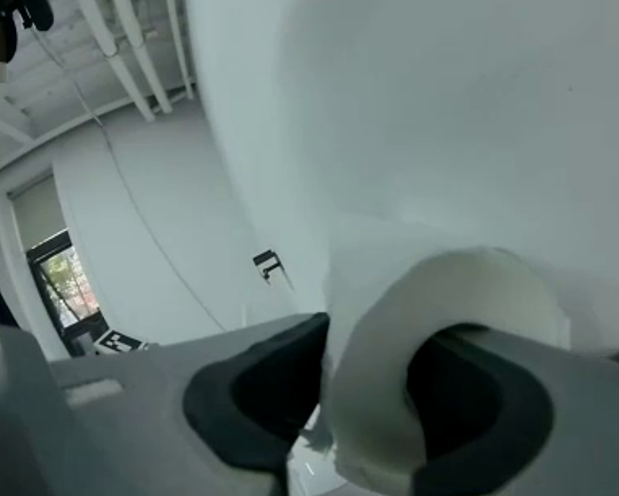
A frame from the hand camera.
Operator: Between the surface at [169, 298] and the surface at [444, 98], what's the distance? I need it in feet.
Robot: 8.1 feet
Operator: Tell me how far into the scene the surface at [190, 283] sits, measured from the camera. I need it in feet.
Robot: 7.1 feet
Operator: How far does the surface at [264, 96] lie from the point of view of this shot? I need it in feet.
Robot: 1.1 feet
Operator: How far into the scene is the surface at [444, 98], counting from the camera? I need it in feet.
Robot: 0.3 feet
